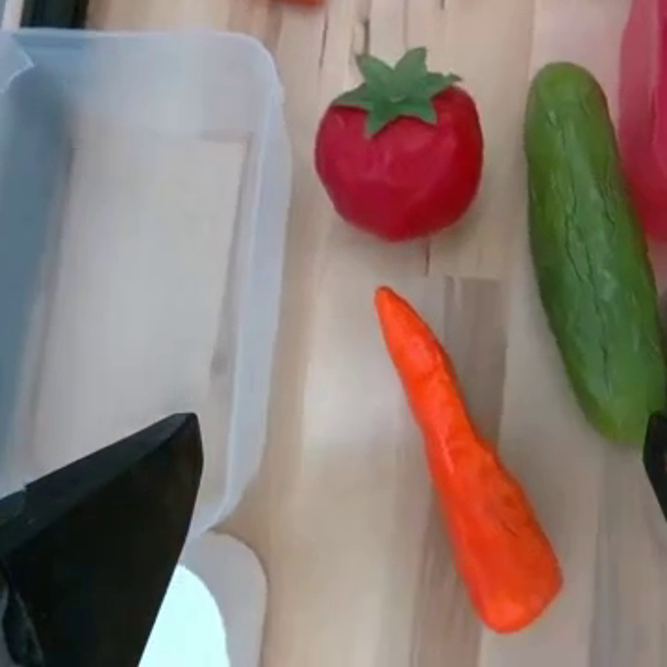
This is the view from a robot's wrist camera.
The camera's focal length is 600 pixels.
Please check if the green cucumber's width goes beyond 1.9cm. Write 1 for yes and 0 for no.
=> 1
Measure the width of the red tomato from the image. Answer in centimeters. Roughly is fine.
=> 6cm
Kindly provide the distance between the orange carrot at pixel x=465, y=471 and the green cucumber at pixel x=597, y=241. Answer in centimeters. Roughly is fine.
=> 10cm
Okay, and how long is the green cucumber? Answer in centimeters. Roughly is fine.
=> 16cm
